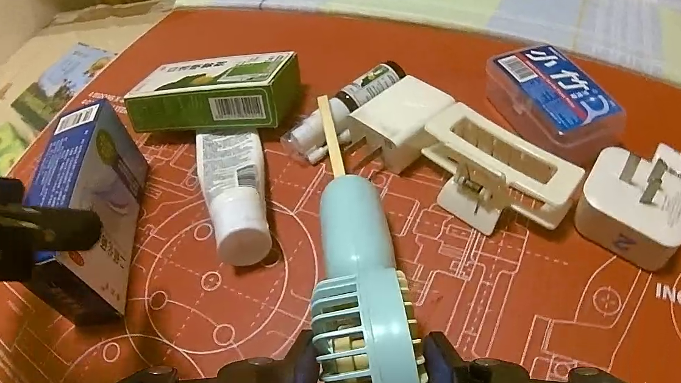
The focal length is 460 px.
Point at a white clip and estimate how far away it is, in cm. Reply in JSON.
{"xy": [496, 167], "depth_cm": 21.5}
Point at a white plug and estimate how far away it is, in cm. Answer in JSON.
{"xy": [635, 208], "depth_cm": 19.3}
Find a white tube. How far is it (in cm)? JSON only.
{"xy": [228, 159], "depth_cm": 26.3}
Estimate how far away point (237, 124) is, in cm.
27.4
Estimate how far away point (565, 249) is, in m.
0.22
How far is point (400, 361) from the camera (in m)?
0.11
